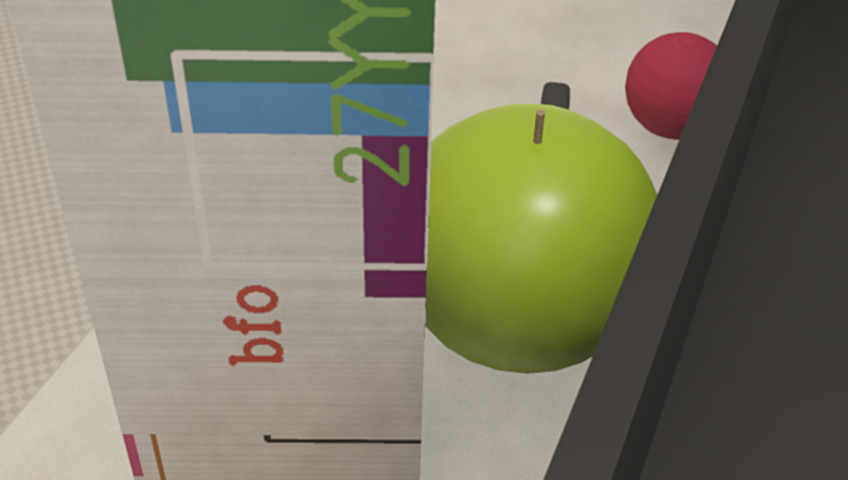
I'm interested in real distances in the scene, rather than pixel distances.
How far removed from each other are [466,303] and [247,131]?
135 millimetres

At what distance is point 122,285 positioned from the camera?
0.227 m

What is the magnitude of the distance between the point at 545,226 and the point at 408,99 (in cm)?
12.5

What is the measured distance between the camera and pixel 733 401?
35.6 centimetres

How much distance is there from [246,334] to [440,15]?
294 mm

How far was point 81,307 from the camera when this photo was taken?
1.321 metres

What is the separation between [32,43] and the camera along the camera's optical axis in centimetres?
18.8

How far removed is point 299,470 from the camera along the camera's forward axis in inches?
10.66

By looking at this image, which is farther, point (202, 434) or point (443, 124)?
point (443, 124)

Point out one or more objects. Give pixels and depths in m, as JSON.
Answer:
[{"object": "ball", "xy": [667, 81], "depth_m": 0.421}]

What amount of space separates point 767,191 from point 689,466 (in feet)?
0.418

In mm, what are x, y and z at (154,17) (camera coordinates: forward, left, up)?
(184, 42, 35)

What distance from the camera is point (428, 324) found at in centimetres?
34.3

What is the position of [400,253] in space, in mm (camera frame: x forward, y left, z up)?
(221, 4, -3)

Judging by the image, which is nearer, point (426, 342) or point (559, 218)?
point (559, 218)

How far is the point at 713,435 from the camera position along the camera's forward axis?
347 mm

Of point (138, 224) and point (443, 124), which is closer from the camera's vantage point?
point (138, 224)

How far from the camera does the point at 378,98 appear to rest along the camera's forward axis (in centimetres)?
19.6
